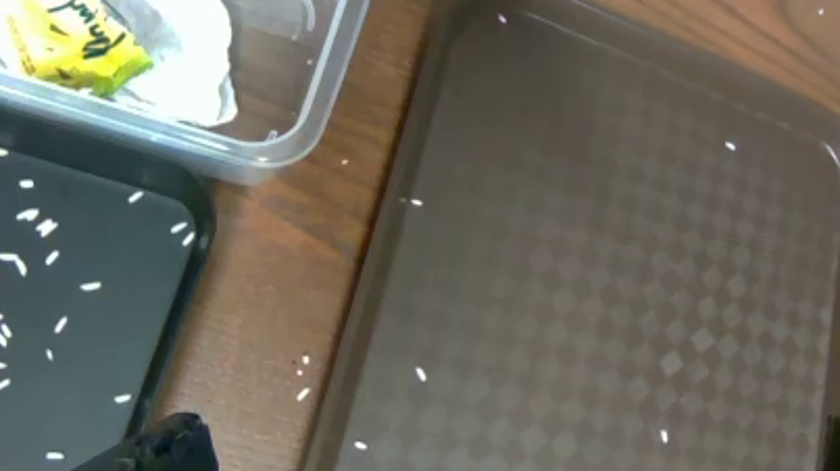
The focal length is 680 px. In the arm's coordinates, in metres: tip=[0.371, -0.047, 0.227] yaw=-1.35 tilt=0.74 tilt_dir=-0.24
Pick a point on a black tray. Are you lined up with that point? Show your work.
Black tray: pixel (57, 413)
Going straight down, the gripper lands at: (316, 372)
Gap right in the image ≈ -0.100 m
Gap up in the image ≈ -0.016 m
Image right, in the arm's axes = (cos(yaw), sin(yaw)) = (cos(-1.35), sin(-1.35)) = (0.219, -0.976)
Image up, in the arm's axes = (-sin(yaw), cos(yaw)) = (0.976, 0.219)
Move = gap right × image right + gap up × image up = -0.100 × (0.219, -0.976) + (-0.016) × (0.976, 0.219) = (-0.038, 0.094) m
Target = tip + move = (0.371, -0.047) + (-0.038, 0.094) = (0.333, 0.047) m
Distance to move = √((-0.038)² + 0.094²) = 0.101 m
Lined up (within 0.02 m)? 0.101 ≥ 0.02, so no
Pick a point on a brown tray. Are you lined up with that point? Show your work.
Brown tray: pixel (599, 365)
Going straight down, the gripper lands at: (316, 372)
Gap right in the image ≈ 0.142 m
Gap up in the image ≈ 0.002 m
Image right, in the arm's axes = (cos(yaw), sin(yaw)) = (cos(-1.35), sin(-1.35)) = (0.219, -0.976)
Image up, in the arm's axes = (-sin(yaw), cos(yaw)) = (0.976, 0.219)
Move = gap right × image right + gap up × image up = 0.142 × (0.219, -0.976) + 0.002 × (0.976, 0.219) = (0.033, -0.138) m
Target = tip + move = (0.371, -0.047) + (0.033, -0.138) = (0.404, -0.185) m
Distance to move = √(0.033² + (-0.138)²) = 0.142 m
Lined up (within 0.02 m)? 0.142 ≥ 0.02, so no
